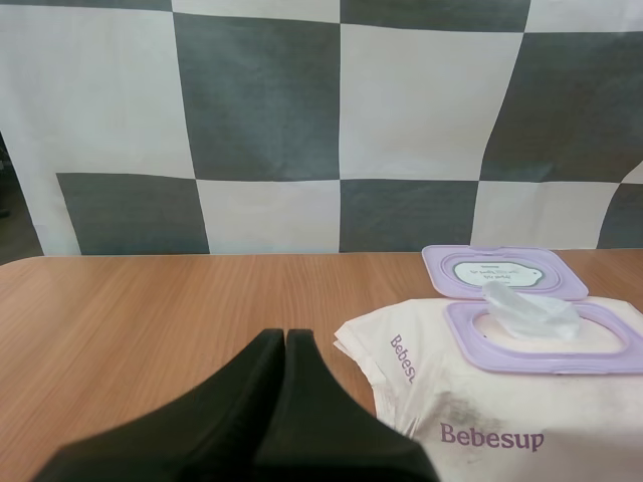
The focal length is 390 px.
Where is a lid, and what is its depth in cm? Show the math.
Location: (458, 268)
Edges: (428, 271), (576, 275)
Size in the image = sqrt((576 - 428)^2 + (275 - 271)^2) = 148 px
Physical size ≈ 11.3 cm
Distance = focal length * physical size / size in the image = 390 * 11.3 / 148 = 29.8 cm
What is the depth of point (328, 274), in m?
0.421
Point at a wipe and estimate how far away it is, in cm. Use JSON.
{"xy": [529, 316], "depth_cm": 23.7}
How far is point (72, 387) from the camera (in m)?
0.287
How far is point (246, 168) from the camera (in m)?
0.415
